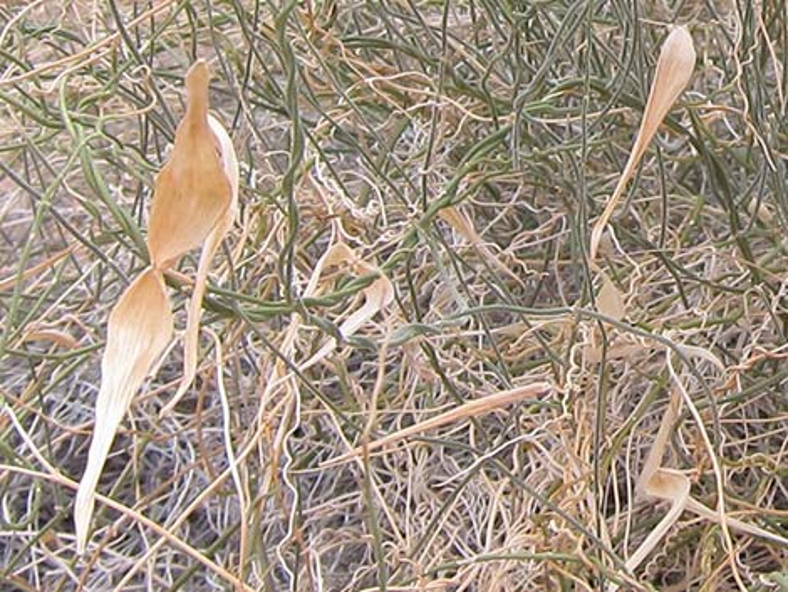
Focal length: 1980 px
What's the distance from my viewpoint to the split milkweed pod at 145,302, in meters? about 0.36 meters
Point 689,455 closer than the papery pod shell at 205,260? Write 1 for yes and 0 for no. 0
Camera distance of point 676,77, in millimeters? about 392 millimeters
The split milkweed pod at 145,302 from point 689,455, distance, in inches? about 7 inches
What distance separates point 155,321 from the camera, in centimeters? about 36 centimeters
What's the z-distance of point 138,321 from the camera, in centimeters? about 36 centimeters
